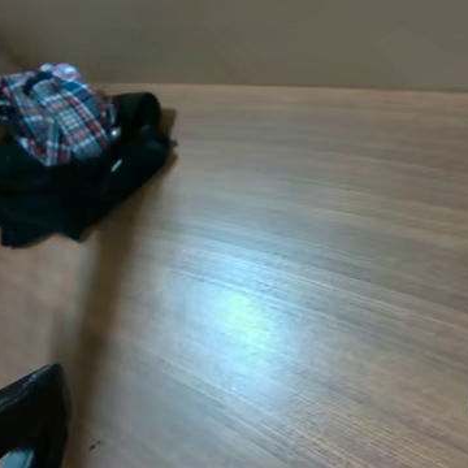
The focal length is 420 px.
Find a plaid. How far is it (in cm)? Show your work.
Location: (60, 122)
Edges: (11, 124), (109, 102)
Span in the image = √((109 − 11)² + (124 − 102)²) = 100 px
Real span ≈ 12.6 cm
Distance from the camera = focal length × real span ÷ span in the image = 420 × 12.6 ÷ 100 = 52.9 cm
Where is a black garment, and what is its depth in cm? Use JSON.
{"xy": [40, 200], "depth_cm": 58.1}
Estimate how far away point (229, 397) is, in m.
0.391
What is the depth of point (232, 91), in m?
0.606
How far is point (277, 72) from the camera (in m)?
0.548
